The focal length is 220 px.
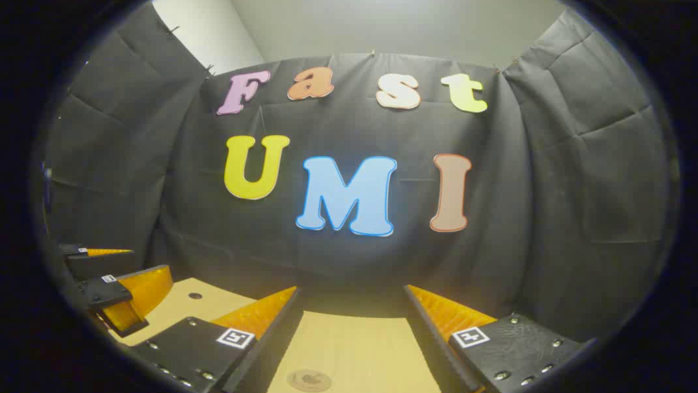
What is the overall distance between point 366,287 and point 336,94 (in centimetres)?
93.0

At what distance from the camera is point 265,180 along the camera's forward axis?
31.89 inches

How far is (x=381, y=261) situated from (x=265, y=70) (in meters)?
1.269

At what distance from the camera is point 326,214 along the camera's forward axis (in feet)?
2.506

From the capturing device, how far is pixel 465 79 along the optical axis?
83.8 cm

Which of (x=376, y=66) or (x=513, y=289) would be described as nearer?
(x=513, y=289)

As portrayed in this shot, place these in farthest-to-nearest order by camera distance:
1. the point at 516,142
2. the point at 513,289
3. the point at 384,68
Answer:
the point at 384,68, the point at 516,142, the point at 513,289

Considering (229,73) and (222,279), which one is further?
(229,73)

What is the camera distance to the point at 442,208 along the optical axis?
2.248 feet

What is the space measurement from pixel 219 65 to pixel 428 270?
80.80 inches

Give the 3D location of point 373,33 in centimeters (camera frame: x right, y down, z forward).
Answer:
(22.0, -181.9, 147.1)

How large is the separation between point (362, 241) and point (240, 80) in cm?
118.8

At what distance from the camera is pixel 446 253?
0.667 meters

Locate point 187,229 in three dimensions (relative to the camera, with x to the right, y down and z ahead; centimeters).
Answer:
(-77.8, 18.2, 78.4)

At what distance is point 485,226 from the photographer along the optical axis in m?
0.652

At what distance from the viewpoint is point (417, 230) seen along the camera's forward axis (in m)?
0.694

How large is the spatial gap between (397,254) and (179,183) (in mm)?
1095

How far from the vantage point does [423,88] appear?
84.3 cm

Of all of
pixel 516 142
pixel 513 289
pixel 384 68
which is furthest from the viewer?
pixel 384 68

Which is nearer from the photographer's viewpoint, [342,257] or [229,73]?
[342,257]

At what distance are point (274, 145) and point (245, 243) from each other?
478mm

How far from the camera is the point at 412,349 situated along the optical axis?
429 millimetres

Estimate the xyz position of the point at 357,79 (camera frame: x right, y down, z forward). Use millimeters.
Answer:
(37, -649, 881)
